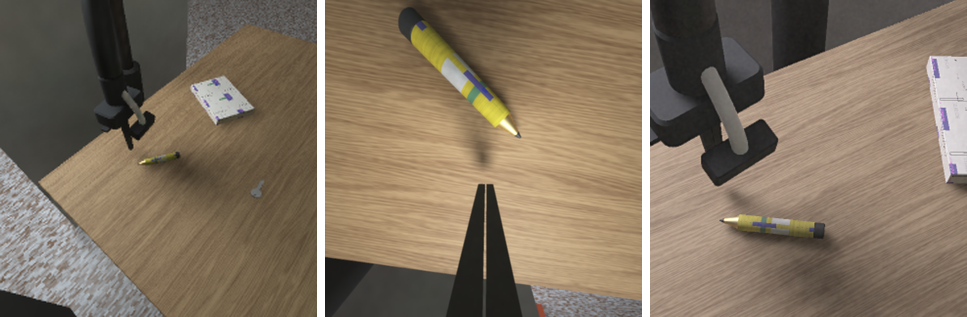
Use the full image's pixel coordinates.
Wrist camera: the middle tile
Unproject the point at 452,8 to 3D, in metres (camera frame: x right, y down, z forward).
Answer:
(-0.022, -0.103, 0.091)

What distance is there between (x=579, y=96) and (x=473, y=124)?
85 mm

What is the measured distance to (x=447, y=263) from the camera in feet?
0.473

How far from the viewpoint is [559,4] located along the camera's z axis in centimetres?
9.0

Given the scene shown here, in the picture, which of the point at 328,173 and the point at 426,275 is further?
the point at 426,275

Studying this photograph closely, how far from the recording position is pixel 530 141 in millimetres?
112

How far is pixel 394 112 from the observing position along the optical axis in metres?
0.108

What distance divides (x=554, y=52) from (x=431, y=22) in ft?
0.296

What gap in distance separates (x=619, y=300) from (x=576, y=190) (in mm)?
2232

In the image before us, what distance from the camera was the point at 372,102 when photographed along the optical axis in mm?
106

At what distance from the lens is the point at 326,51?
0.323 feet

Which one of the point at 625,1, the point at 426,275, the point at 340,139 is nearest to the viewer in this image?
the point at 625,1

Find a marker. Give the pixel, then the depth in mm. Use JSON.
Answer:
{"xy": [455, 70], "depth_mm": 86}

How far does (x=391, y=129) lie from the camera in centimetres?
11.1

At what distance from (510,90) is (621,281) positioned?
234 millimetres

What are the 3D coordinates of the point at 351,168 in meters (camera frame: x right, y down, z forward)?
(-0.119, 0.009, 0.120)

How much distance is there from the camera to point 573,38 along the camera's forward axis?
0.310 ft

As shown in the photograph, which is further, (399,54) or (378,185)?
(378,185)
